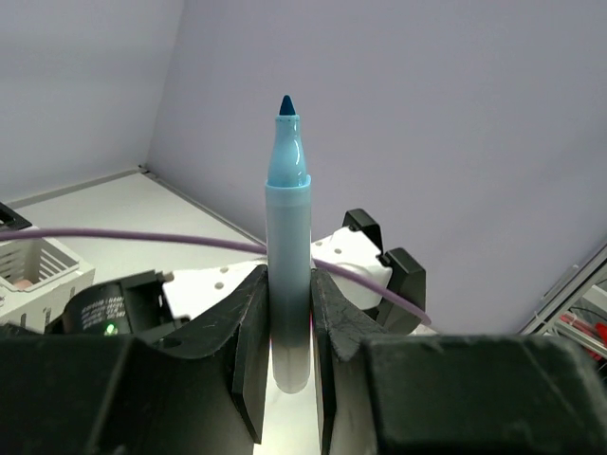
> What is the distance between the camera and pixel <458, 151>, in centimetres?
75.1 cm
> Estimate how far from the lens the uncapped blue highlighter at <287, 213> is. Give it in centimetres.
11.7 cm
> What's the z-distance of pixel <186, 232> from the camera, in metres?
0.837 m
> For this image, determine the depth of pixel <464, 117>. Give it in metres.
0.725 m
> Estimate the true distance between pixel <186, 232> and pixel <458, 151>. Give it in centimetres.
60.9 cm
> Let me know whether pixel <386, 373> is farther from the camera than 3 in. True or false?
false
